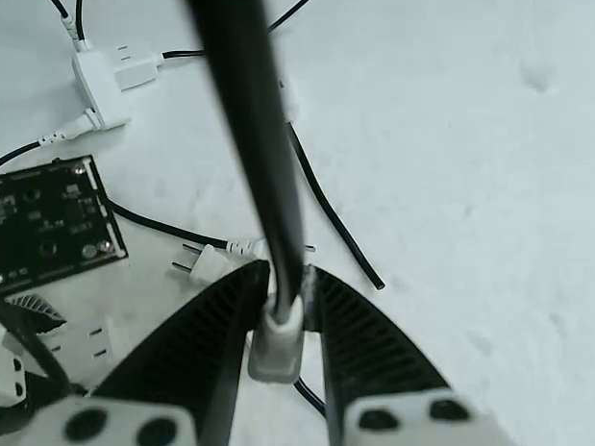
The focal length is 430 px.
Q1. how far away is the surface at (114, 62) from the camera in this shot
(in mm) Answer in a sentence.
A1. From the viewpoint of this photo, the surface at (114, 62) is 312 mm away.

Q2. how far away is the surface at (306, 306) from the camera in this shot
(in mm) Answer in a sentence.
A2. From the viewpoint of this photo, the surface at (306, 306) is 123 mm away.

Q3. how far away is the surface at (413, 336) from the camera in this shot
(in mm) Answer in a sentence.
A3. From the viewpoint of this photo, the surface at (413, 336) is 240 mm away.

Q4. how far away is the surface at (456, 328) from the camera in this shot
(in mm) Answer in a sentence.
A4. From the viewpoint of this photo, the surface at (456, 328) is 241 mm away.

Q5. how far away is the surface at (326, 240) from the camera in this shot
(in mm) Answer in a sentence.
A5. From the viewpoint of this photo, the surface at (326, 240) is 269 mm away.

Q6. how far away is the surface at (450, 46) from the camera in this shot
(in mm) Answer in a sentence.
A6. From the viewpoint of this photo, the surface at (450, 46) is 341 mm away.

